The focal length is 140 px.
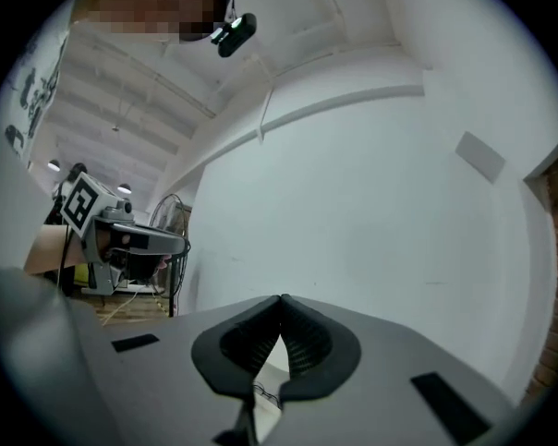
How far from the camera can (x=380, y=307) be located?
424 millimetres

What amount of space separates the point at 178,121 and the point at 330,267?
4.109 m

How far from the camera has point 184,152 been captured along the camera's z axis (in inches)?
112.23

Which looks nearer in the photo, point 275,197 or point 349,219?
point 349,219

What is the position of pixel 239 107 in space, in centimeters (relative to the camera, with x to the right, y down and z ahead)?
(-57.5, -168.7, 167.1)

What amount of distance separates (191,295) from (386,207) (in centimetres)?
167.3

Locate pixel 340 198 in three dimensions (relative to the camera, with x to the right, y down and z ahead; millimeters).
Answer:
(298, -122, 643)

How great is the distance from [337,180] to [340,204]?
13.6 cm

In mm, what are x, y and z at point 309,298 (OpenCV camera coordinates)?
(142, 348, 588)

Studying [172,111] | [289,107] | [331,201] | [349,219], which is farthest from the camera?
[172,111]

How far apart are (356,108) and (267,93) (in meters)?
1.146

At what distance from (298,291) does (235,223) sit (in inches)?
26.13

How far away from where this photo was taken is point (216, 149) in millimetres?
1563

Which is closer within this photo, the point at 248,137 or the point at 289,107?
the point at 289,107

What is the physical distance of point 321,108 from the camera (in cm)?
86.5

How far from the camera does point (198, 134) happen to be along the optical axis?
260.0 cm

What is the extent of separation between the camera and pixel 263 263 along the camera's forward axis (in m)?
0.784

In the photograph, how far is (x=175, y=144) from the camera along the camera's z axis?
3.089 meters

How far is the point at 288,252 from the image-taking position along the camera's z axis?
0.717m

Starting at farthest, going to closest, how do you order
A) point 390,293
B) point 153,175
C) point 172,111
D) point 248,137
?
point 153,175 > point 172,111 > point 248,137 > point 390,293

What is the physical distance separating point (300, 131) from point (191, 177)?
84.40 inches

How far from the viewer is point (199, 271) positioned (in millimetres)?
1169

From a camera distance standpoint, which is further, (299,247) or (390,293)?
(299,247)
